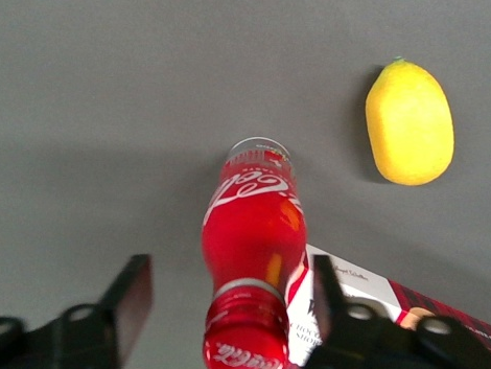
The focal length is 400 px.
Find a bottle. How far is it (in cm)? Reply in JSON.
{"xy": [254, 231], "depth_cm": 16.8}
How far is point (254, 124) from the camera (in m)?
0.295
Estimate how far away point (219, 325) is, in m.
0.125
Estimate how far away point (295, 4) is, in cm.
27.8
